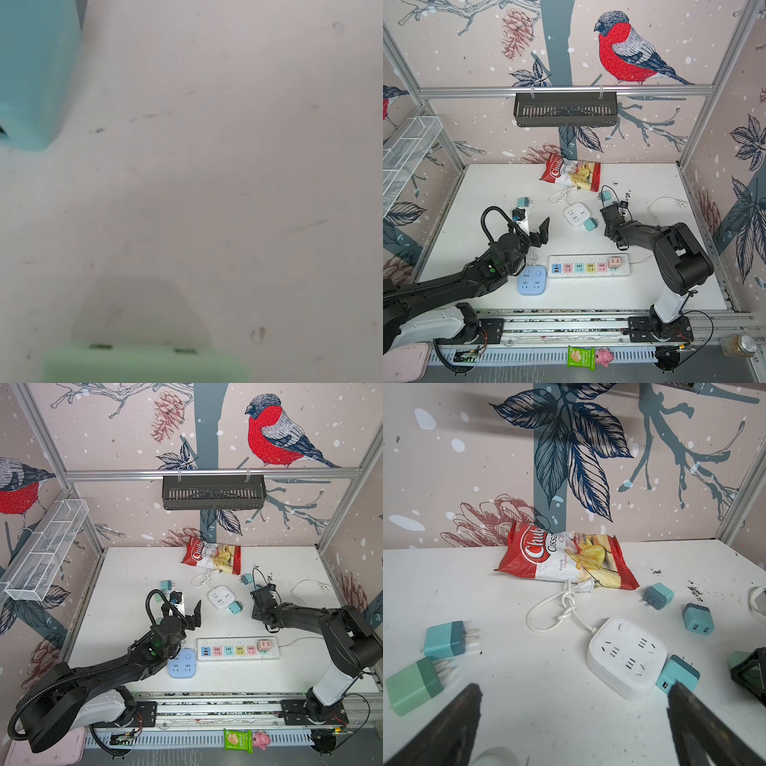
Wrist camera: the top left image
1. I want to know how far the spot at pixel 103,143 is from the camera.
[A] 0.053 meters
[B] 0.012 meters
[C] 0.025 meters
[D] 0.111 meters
D
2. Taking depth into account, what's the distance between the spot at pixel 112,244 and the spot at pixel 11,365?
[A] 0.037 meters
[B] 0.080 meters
A
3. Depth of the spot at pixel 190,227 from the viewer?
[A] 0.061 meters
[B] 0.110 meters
B
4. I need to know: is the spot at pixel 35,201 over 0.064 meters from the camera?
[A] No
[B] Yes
B
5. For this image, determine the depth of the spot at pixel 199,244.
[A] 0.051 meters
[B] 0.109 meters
B
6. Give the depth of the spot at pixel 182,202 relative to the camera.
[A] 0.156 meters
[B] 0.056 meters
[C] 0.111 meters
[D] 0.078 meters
C
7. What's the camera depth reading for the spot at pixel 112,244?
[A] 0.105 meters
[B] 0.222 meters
A
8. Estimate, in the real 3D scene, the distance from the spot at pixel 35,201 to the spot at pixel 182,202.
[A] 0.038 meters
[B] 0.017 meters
A
